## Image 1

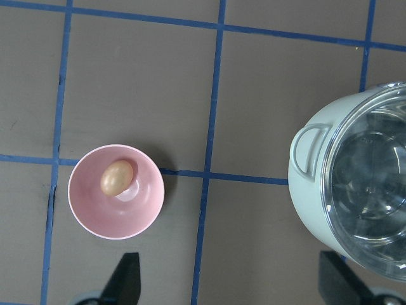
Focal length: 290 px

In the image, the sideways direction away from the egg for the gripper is right.
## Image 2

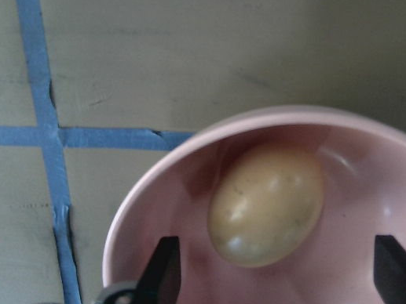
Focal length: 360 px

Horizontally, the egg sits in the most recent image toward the right.
